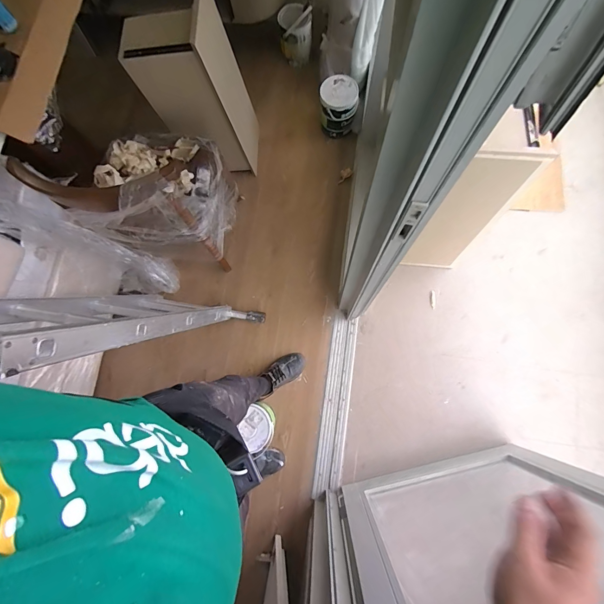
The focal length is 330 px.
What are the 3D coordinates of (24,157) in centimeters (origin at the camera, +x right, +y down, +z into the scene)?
(-85.0, -44.5, 101.7)

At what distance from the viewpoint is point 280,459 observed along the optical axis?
136.7cm

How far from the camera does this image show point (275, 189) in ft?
5.560

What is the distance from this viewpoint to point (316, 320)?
5.027 ft

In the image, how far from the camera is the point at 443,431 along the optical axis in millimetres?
1461

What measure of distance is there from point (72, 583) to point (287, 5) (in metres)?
2.186

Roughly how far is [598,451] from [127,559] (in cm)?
201.2

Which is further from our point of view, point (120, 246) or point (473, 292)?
point (473, 292)

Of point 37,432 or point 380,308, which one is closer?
point 37,432

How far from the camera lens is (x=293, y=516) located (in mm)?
1357

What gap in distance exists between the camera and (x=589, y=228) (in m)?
1.637

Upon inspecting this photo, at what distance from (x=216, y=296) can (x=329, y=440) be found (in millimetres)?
827

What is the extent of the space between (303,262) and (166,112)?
0.834m

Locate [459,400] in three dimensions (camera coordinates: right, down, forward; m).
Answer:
(0.699, 0.439, 1.479)

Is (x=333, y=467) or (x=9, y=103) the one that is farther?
(x=333, y=467)

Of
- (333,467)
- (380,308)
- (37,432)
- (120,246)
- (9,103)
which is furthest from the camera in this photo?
(380,308)

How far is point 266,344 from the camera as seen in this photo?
5.056 feet

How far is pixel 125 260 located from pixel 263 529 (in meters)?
1.205

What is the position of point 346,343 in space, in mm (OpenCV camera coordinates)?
(204, 192, 1517)

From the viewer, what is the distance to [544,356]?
145.9cm

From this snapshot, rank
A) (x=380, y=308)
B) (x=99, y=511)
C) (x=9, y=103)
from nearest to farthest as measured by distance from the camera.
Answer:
(x=99, y=511) < (x=9, y=103) < (x=380, y=308)

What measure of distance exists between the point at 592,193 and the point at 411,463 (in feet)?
5.314

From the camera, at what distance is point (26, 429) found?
0.724 ft
